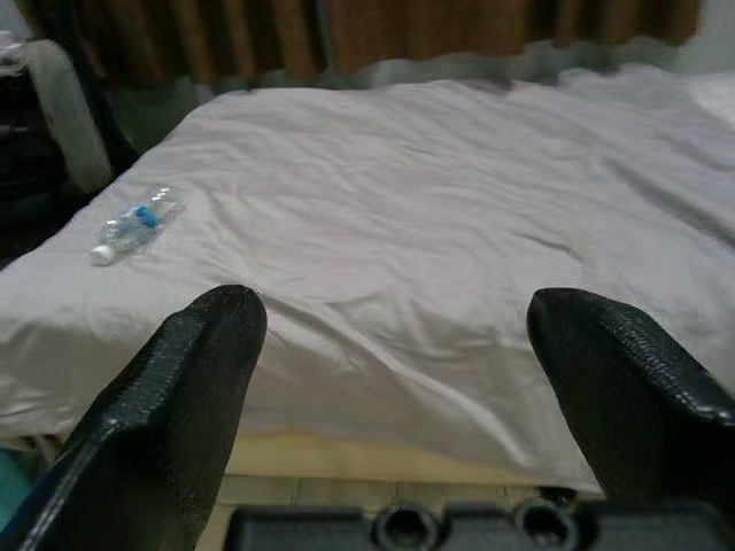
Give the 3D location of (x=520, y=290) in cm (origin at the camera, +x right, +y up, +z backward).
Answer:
(18.2, -2.4, -55.4)

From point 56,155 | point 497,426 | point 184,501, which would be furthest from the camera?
point 56,155

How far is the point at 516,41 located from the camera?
1.09 m

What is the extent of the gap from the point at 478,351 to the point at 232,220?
0.43m

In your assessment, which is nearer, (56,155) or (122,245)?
(122,245)

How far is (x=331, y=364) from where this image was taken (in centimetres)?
54.9

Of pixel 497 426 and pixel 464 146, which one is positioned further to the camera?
pixel 464 146

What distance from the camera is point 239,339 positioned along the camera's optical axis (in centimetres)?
8.7

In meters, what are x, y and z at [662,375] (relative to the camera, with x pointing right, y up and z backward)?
(0.040, -0.015, -0.064)

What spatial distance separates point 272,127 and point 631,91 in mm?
831

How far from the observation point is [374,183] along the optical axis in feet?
2.73

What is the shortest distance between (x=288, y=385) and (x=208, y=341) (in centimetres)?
51.5

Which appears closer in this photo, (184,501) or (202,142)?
(184,501)

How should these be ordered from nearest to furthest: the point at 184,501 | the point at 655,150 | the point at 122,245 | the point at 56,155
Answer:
the point at 184,501
the point at 122,245
the point at 655,150
the point at 56,155

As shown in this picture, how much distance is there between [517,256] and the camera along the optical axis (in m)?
0.60

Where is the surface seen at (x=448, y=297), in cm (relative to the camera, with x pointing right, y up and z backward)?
(9.7, -3.3, -56.3)

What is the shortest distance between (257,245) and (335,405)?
0.840 ft

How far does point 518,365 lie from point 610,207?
0.30m

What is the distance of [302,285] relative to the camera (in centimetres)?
59.1

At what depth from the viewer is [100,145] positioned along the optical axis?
0.95m

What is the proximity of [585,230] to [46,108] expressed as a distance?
0.98 m

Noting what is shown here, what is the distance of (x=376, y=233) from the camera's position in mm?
680

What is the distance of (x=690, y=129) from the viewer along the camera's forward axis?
0.87 meters
